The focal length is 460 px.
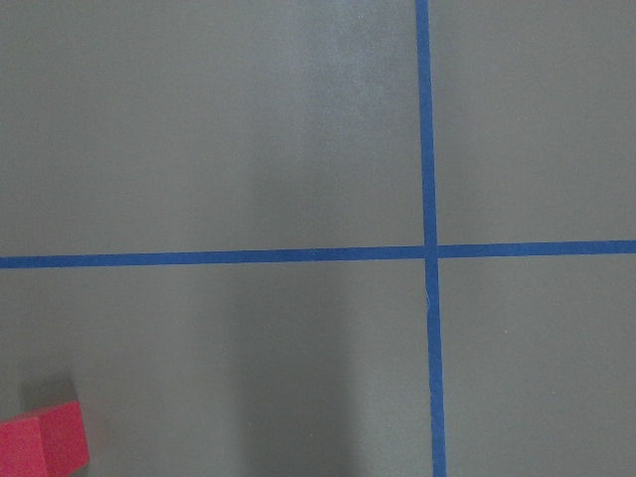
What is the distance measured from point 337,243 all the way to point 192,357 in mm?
151

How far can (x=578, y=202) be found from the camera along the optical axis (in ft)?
1.17

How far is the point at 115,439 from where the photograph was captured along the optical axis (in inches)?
14.83

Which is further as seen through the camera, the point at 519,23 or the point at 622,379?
the point at 519,23

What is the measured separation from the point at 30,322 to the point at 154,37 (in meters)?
0.27

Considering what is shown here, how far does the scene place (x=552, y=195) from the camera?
36.0 cm

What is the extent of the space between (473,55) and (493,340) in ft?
0.76

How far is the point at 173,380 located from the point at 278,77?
268mm

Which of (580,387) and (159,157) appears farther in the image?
(159,157)

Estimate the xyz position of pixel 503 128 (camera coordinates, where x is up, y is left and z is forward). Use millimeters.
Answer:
(87, -148, 367)

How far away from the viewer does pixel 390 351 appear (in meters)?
0.36

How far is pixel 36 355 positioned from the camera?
389mm

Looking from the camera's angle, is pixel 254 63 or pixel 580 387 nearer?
pixel 580 387

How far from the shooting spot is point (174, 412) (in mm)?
374

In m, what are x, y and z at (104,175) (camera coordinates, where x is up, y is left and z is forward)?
(0.053, 0.185, 0.397)

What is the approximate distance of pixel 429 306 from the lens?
0.36 metres

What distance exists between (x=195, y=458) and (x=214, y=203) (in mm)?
208

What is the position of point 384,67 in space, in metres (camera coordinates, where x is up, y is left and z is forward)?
(0.141, -0.055, 0.380)

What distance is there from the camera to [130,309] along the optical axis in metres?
0.39

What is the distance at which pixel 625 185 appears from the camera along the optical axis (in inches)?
13.97

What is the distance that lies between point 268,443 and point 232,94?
28.9 cm
